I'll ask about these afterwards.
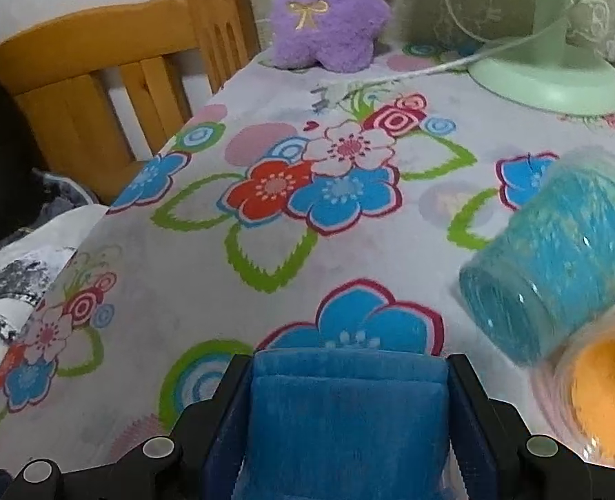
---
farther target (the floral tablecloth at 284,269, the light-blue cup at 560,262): floral tablecloth
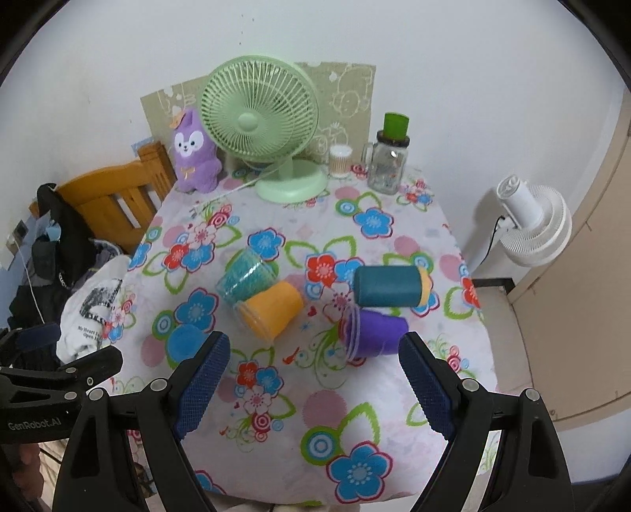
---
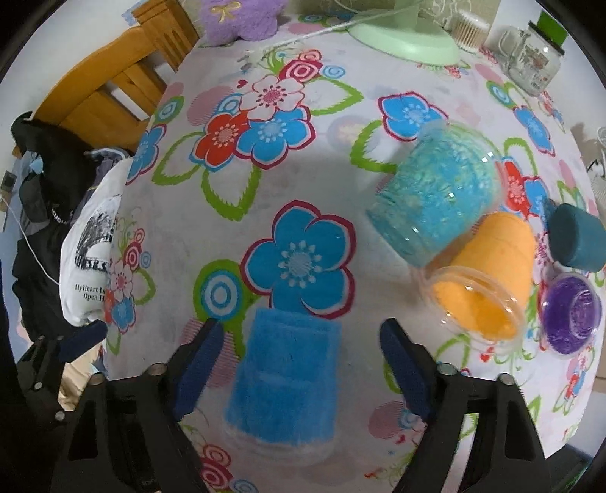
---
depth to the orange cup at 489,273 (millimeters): 92
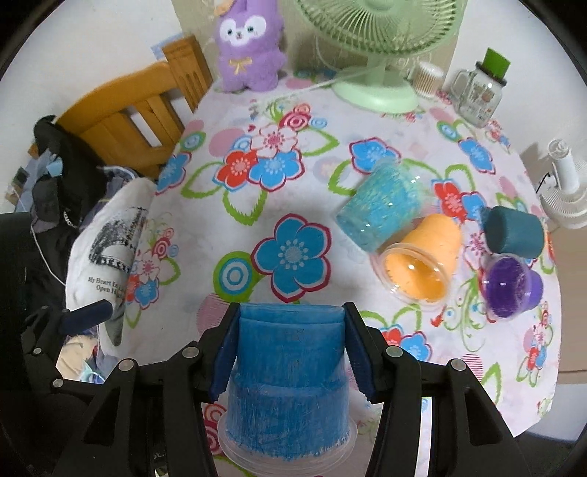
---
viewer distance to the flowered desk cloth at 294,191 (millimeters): 270
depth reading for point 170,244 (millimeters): 260
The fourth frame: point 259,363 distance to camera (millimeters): 88
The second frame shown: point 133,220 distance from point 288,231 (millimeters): 718
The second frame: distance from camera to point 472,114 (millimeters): 455
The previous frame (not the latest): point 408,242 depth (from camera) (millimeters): 118
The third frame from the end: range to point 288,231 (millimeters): 472
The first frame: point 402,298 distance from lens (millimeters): 208
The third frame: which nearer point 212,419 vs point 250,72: point 212,419
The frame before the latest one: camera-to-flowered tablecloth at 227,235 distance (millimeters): 182
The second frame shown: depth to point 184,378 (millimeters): 75
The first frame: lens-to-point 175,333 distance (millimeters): 217
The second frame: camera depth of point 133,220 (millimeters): 745
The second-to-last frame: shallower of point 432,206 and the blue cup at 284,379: point 432,206
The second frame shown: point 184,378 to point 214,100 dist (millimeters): 407
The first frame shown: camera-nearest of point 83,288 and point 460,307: point 460,307
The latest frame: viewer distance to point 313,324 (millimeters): 92
